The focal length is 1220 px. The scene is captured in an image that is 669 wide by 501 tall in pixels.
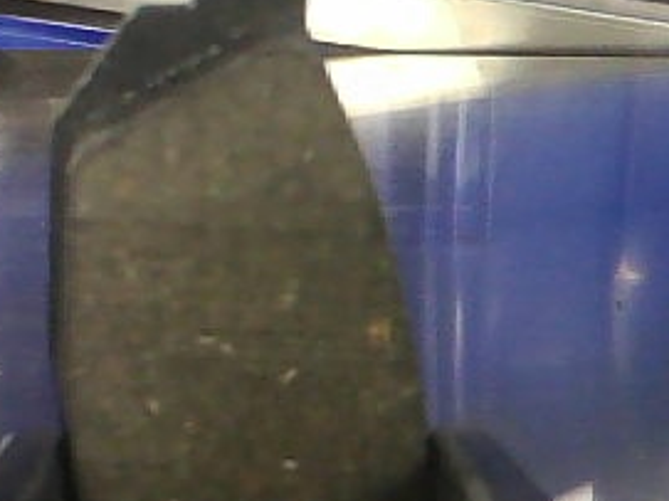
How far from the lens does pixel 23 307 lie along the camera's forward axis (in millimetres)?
447

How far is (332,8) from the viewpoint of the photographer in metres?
0.633

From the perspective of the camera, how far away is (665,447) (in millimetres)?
437

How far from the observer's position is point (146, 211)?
108 millimetres

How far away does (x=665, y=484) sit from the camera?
0.423m

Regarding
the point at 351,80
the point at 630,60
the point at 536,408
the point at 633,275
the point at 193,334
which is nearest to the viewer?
the point at 193,334

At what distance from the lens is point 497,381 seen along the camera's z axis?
0.451 meters

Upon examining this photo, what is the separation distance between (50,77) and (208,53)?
1.627 feet

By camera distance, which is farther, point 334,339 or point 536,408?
point 536,408

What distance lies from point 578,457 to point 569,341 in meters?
0.061

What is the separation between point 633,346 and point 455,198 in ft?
0.354

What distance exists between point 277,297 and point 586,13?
59.6 centimetres

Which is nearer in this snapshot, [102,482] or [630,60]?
[102,482]

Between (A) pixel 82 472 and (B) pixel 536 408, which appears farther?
(B) pixel 536 408

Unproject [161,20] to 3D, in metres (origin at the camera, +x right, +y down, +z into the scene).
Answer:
(-0.016, -0.021, 0.112)

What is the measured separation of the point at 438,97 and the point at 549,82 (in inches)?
2.65

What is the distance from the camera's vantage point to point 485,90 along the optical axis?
2.060 ft

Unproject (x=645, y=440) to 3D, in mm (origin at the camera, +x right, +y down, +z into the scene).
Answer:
(108, 66, 438)

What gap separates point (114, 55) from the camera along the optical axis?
4.39 inches

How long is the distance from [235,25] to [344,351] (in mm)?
32

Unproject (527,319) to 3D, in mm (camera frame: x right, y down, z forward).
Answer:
(75, 27, 483)

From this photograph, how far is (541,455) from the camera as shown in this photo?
16.70 inches

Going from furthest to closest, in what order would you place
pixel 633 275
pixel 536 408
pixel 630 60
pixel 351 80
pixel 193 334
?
1. pixel 630 60
2. pixel 351 80
3. pixel 633 275
4. pixel 536 408
5. pixel 193 334
